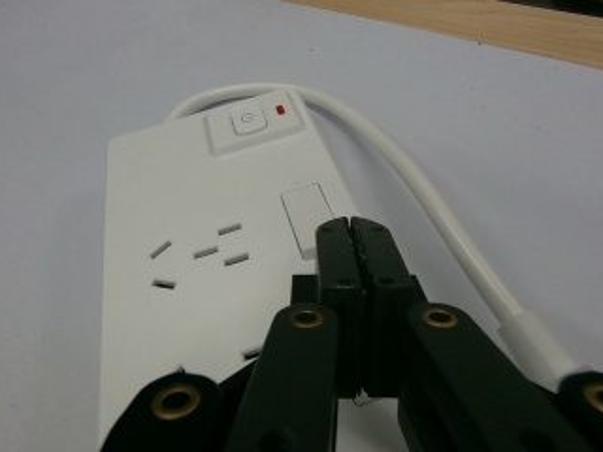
In three-dimensional space, how far apart are the surface at <440, 255> and the surface at <554, 371> (centimetres)? Reply in plain English.
=> About 7.3 cm.
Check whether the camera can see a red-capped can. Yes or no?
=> No
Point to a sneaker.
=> I don't see any sneaker in this image.
Find the small red light and give the pixel.
=> <281, 110>
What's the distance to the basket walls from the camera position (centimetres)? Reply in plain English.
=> I can't spot any basket walls.
Is the square on-off button in front of the surface at <528, 81>, as seen from the camera? Yes or no?
=> Yes
Can you tell how far the surface at <170, 181> is from the camera (centimetres)? Reply in plain English.
=> The surface at <170, 181> sits about 15.3 cm away.
